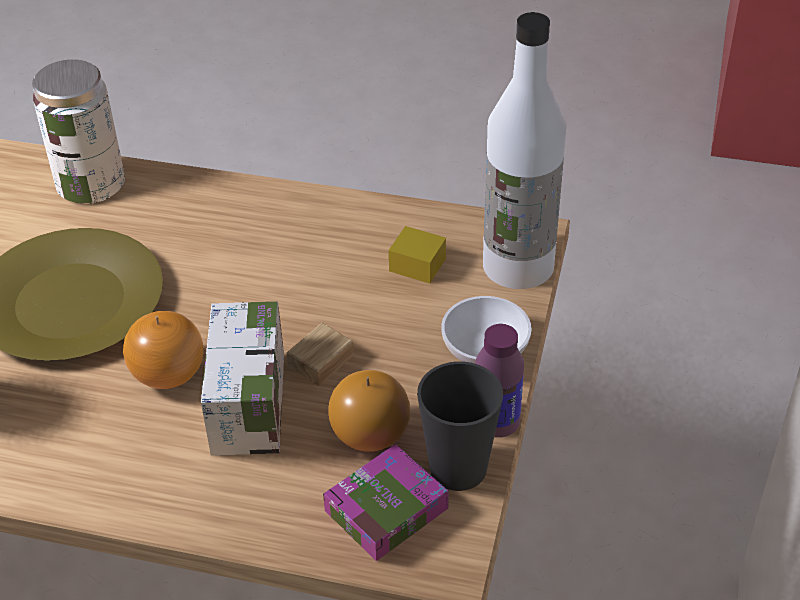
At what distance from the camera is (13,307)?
4.469ft

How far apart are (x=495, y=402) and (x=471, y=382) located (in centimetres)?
3.2

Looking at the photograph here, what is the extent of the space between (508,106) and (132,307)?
437 millimetres

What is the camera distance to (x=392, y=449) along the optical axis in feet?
3.905

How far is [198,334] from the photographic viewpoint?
1.267 m

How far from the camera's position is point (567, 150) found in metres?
2.535

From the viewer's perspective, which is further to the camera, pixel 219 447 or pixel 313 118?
pixel 313 118

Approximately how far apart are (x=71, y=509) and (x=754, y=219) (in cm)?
155.9

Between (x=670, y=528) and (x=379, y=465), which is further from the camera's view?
(x=670, y=528)

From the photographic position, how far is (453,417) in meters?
1.199

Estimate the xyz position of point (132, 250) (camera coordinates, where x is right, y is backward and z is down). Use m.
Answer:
(-0.286, -1.407, -0.053)

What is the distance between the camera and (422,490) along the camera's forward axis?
1157mm

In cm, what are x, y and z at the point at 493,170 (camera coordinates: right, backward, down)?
(9.2, -128.7, -12.7)

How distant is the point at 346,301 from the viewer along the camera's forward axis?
4.483ft

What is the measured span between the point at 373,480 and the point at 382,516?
4.0 centimetres

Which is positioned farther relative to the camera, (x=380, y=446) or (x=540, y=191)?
(x=540, y=191)

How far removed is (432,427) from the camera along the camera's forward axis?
3.698ft
